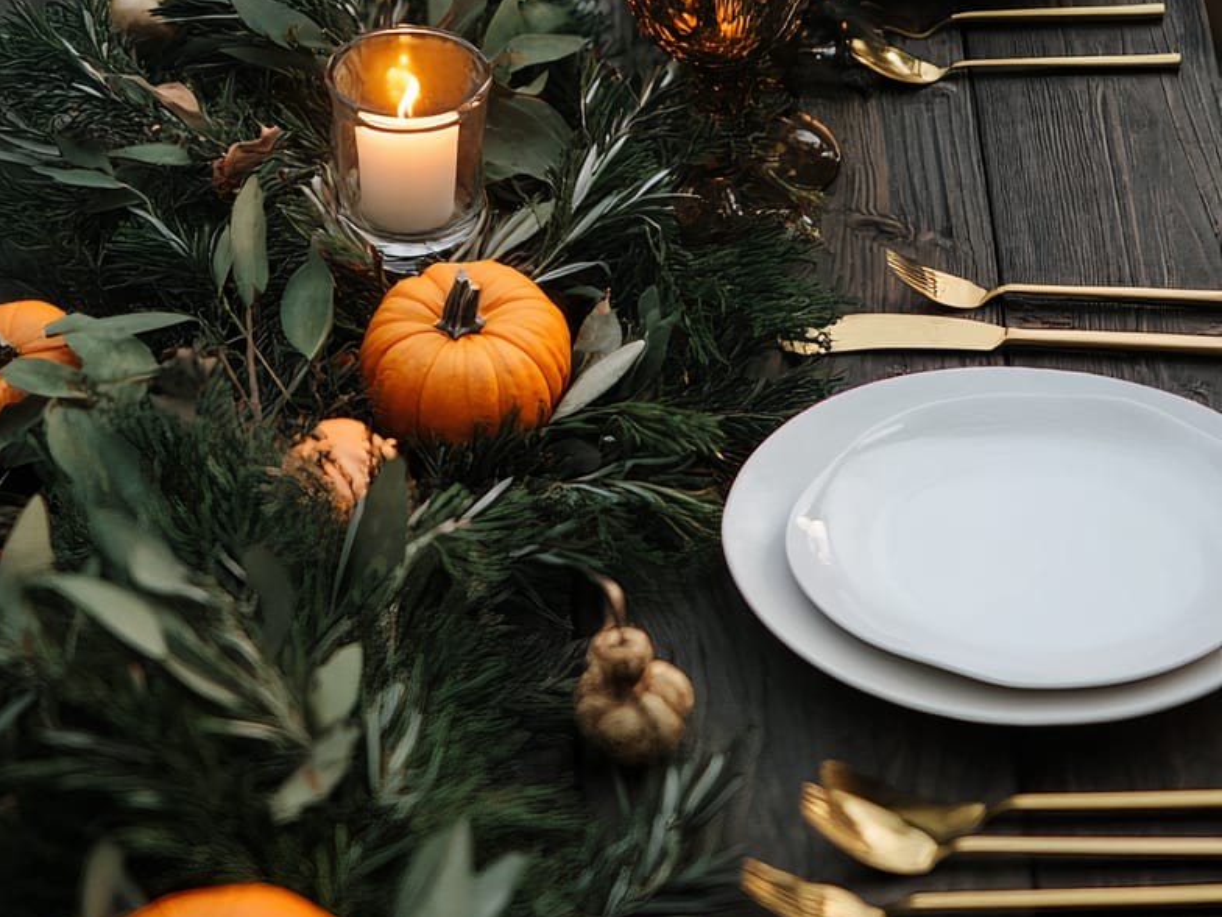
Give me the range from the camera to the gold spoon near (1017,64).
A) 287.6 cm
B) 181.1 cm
B)
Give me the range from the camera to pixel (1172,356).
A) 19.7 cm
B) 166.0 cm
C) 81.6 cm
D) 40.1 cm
B)
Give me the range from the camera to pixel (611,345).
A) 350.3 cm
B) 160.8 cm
B)
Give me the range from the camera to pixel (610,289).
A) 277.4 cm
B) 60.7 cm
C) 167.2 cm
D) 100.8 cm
C)
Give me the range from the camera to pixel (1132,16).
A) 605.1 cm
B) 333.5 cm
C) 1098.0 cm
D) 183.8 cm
D)
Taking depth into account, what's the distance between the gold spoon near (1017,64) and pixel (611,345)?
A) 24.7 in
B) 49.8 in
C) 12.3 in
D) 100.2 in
C)
